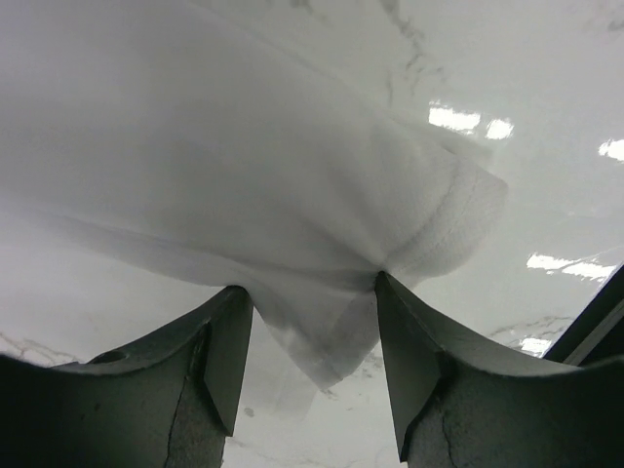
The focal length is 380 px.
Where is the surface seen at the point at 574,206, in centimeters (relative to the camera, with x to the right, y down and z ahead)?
(8.9, -1.0, 13.1)

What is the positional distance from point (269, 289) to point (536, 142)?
0.112m

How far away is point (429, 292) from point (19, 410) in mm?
145

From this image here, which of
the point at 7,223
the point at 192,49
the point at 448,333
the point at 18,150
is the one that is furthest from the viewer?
the point at 7,223

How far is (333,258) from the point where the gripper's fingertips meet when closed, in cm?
1.2

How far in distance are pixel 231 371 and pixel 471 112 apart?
0.343 ft

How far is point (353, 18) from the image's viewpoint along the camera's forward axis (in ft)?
0.331

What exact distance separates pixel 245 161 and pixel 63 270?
4.07 inches

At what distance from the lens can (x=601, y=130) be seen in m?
0.114

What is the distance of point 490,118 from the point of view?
115 mm

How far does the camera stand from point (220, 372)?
3.92 inches

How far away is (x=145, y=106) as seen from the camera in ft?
0.391

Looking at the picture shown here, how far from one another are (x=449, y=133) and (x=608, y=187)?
5.8 cm

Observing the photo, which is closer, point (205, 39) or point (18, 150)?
point (205, 39)

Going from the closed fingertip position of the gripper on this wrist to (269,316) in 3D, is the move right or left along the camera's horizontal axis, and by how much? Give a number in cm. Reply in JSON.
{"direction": "left", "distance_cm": 2.0}

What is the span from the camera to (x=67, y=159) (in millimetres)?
132

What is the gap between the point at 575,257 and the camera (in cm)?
14.4

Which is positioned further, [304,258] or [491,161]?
[304,258]

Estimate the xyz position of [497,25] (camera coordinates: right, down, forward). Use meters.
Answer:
(0.047, -0.055, 0.100)

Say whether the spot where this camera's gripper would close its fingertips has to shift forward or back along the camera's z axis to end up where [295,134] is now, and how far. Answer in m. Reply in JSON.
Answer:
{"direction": "back", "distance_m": 0.028}

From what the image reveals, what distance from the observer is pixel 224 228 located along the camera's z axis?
14.5 cm

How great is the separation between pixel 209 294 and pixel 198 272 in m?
0.014

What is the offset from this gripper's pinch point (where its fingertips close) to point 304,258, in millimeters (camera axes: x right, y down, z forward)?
(-3, -9, 1)

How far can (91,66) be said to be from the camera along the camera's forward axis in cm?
11.3

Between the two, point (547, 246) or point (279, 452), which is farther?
point (279, 452)

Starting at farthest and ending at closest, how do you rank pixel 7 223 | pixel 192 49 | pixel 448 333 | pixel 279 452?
pixel 279 452, pixel 7 223, pixel 192 49, pixel 448 333

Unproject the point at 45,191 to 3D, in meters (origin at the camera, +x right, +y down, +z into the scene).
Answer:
(-0.102, -0.016, 0.141)
